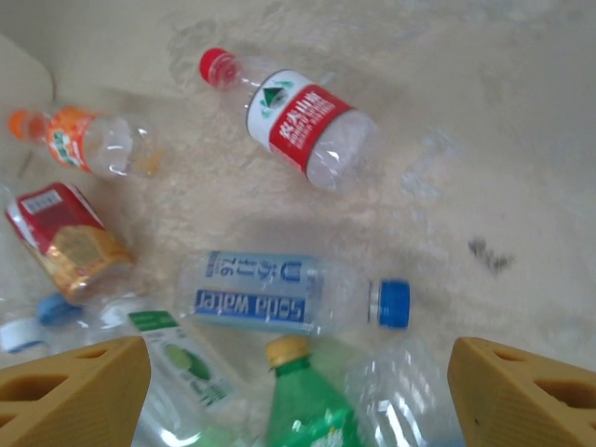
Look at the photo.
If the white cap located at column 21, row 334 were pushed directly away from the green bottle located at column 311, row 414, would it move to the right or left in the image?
left

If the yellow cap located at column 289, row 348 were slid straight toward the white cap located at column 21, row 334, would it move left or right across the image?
left

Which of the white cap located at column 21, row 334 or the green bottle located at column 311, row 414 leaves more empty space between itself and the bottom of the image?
the white cap

